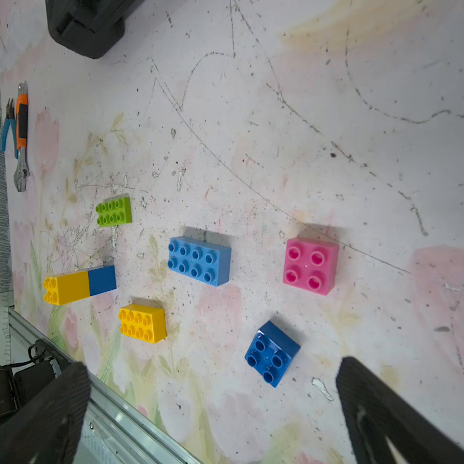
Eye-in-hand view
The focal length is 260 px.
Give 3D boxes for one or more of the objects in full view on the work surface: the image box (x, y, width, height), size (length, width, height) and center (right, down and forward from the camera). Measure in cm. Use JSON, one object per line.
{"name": "light blue toy brick", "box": [167, 237, 64, 50], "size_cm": [6.2, 3.4, 2.3], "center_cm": [-3.2, 2.4, 25.4]}

